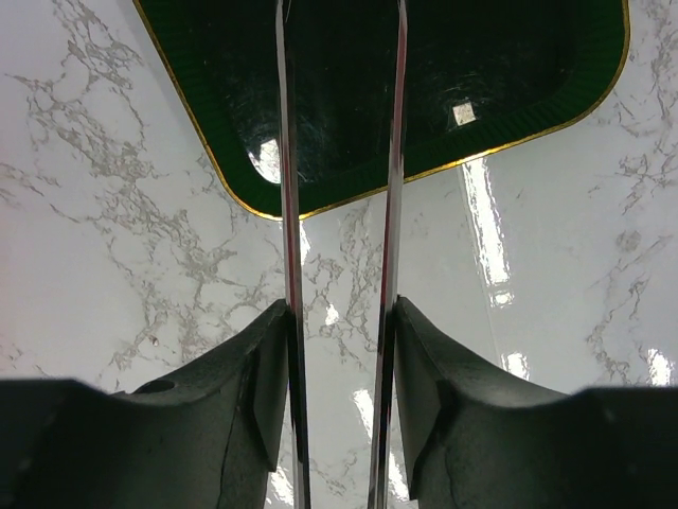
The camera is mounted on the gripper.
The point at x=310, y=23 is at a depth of 184 mm.
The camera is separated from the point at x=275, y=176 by 211 mm.
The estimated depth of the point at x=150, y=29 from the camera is 167 mm.
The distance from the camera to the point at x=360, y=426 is 282 mm.
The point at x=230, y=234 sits 229 mm from the camera.
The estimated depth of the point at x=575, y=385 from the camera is 262 mm.
